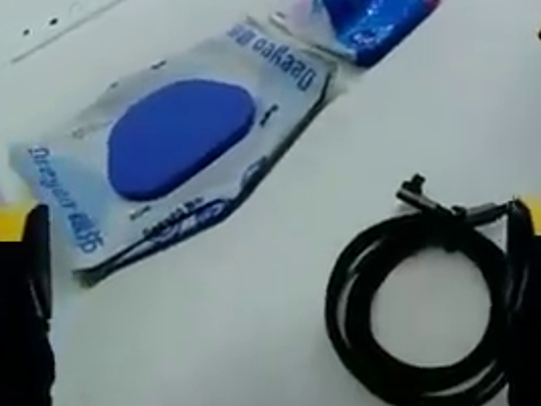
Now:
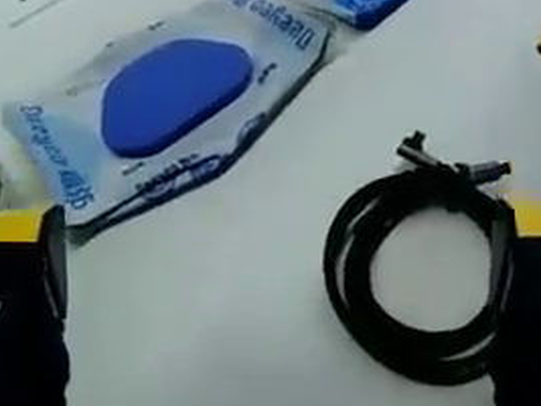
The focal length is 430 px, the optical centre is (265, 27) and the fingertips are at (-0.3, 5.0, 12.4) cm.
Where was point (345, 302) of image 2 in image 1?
[346, 340]
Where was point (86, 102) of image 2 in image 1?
[92, 144]
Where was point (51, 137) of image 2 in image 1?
[59, 179]
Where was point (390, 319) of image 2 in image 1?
[388, 357]
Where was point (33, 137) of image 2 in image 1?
[41, 179]
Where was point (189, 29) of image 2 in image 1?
[192, 69]
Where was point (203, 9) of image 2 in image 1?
[206, 47]
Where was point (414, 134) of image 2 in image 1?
[413, 178]
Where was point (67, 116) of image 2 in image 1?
[74, 159]
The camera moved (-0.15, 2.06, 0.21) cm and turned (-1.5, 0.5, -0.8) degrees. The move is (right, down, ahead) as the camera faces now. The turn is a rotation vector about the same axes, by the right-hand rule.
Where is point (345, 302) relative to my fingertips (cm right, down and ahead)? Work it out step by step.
Same point in image 1: (346, 340)
Lens distortion: too large to triangulate
Estimated depth ≈ 16.2 cm
Right of the camera ≈ 3.6 cm
Down from the camera ≈ 12.3 cm
Offset = (right, down, depth) - fingertips = (3.6, 12.3, 16.2) - (-0.3, 5.0, 12.4) = (3.9, 7.3, 3.8) cm
Between the fingers? no
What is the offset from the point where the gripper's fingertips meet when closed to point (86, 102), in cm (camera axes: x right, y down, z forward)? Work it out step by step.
Same point in image 1: (92, 144)
Lens distortion: too large to triangulate
Estimated depth ≈ 27.1 cm
Right of the camera ≈ -12.2 cm
Down from the camera ≈ 5.1 cm
Offset = (right, down, depth) - fingertips = (-12.2, 5.1, 27.1) - (-0.3, 5.0, 12.4) = (-11.9, 0.1, 14.7) cm
Between the fingers? no
